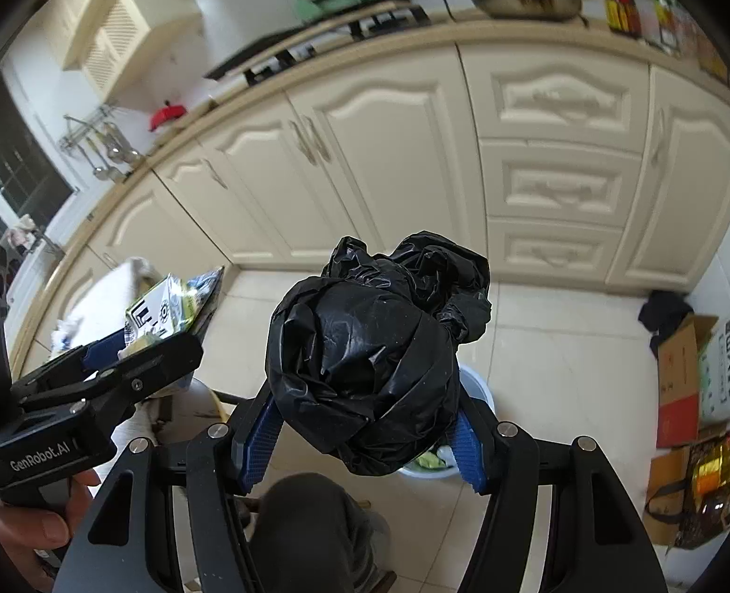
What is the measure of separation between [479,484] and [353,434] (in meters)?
0.040

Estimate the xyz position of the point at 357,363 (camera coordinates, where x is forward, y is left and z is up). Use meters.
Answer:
(0.081, 0.002, -0.019)

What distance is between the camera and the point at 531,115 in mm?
423

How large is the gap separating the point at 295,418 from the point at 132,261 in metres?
0.371

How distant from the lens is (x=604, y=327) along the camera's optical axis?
2.272ft

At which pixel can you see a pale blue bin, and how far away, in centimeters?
(479, 389), 54.8 centimeters

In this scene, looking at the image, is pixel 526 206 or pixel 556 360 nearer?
pixel 526 206

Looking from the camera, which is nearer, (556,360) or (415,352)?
(415,352)

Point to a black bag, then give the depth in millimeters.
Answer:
(366, 356), 80 millimeters

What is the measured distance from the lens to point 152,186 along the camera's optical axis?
35.80 inches

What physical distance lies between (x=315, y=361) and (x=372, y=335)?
0.019 m

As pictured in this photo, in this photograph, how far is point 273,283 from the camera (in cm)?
128.7

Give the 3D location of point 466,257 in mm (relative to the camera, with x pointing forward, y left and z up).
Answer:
(125, -46, 18)

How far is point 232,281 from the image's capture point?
138.4 cm

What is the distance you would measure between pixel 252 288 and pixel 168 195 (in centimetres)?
60.7

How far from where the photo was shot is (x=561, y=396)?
0.650 metres

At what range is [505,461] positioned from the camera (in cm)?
6.3

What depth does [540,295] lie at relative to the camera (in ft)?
2.748

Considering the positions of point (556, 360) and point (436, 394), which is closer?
point (436, 394)
